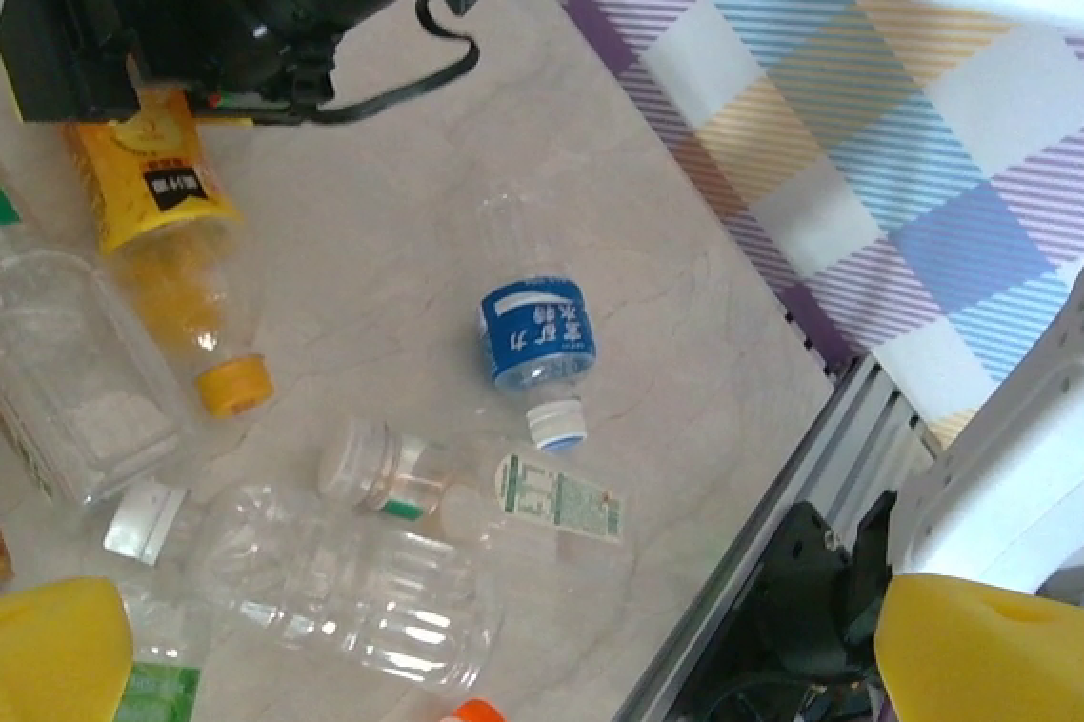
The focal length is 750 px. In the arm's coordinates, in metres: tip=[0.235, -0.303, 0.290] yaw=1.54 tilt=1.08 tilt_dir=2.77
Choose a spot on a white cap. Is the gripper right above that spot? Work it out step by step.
White cap: at (555, 421)
Going straight down, the gripper lands at: (159, 713)
Error right in the image ≈ 0.176 m
Error up in the image ≈ 0.147 m
Image right, in the arm's axes = (cos(yaw), sin(yaw)) = (cos(1.54), sin(1.54)) = (0.031, 1.000)
Image up, in the arm's axes = (-sin(yaw), cos(yaw)) = (-1.000, 0.031)
Move = error right * image right + error up * image up = 0.176 * (0.031, 1.000) + 0.147 * (-1.000, 0.031) = (-0.142, 0.181) m
Target = tip + move = (0.235, -0.303) + (-0.142, 0.181) = (0.093, -0.122) m
Distance to move = sqrt((-0.142)^2 + 0.181^2) = 0.230 m
Lined up (within 0.02 m)? 0.230 >= 0.02, so no
